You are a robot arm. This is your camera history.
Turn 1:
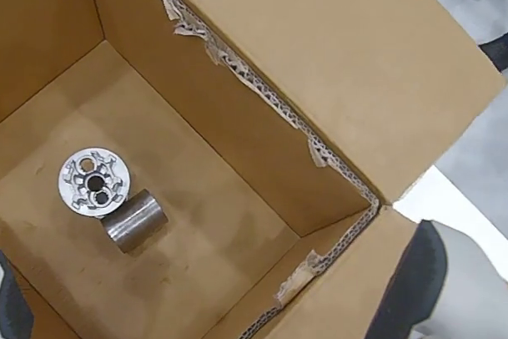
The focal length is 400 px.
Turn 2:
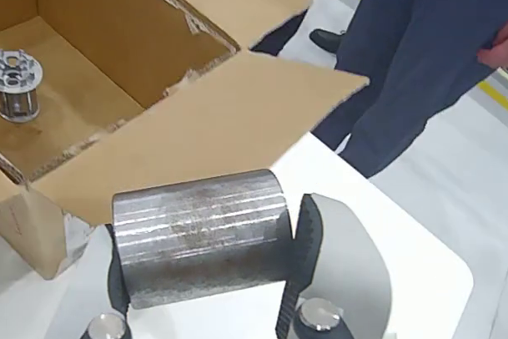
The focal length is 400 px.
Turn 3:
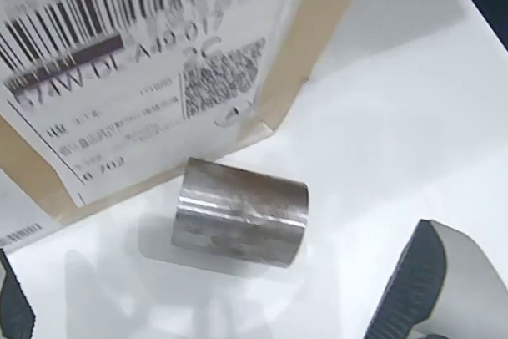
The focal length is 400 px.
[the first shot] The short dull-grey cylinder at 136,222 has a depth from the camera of 34.6 cm.
